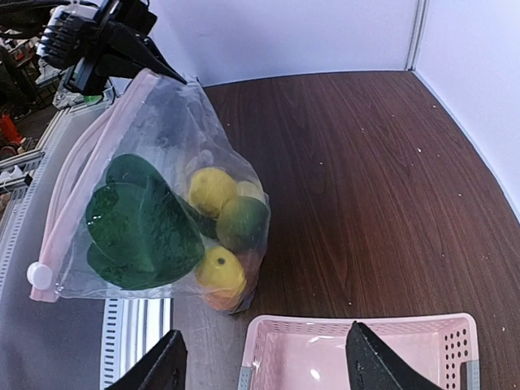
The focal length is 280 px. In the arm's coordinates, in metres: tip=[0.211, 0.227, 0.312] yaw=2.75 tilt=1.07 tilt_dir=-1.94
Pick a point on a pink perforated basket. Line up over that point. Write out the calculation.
Pink perforated basket: pixel (291, 353)
Going straight down, the gripper lands at: (279, 366)
Error right in the picture: about 0.017 m
Error up in the picture: about 0.018 m
Picture right, in the arm's axes = (cos(yaw), sin(yaw)) = (cos(2.75), sin(2.75)) = (-0.924, 0.382)
Picture up, in the arm's axes = (-sin(yaw), cos(yaw)) = (-0.382, -0.924)
Move = error right * picture right + error up * picture up = 0.017 * (-0.924, 0.382) + 0.018 * (-0.382, -0.924) = (-0.023, -0.010) m
Target = tip + move = (0.211, 0.227) + (-0.023, -0.010) = (0.188, 0.217) m
Distance to move = sqrt((-0.023)^2 + (-0.010)^2) = 0.025 m
Lined up before moving (within 0.02 m)? 0.025 >= 0.02, so no
